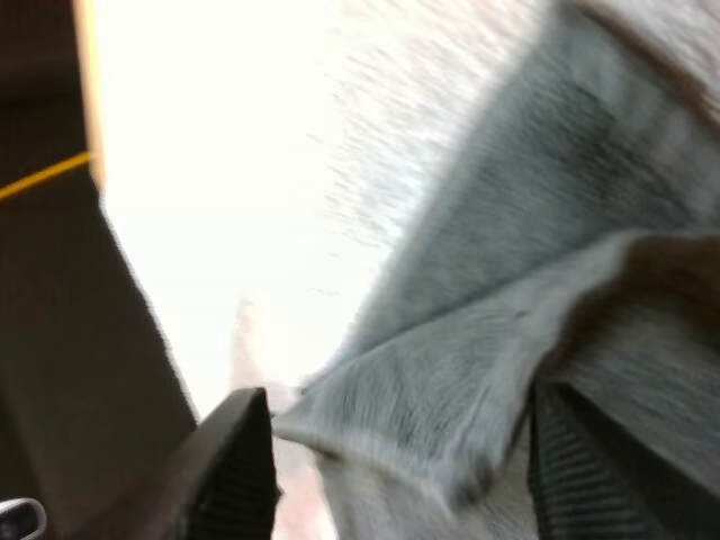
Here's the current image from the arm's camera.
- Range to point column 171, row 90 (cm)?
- approx. 40.7 centimeters
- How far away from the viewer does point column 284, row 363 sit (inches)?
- approx. 15.3 inches
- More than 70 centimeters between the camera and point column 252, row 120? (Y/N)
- N
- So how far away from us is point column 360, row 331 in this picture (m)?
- approx. 0.287 meters
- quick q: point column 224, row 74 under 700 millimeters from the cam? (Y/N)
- Y
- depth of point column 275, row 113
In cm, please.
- approx. 28.9 centimeters
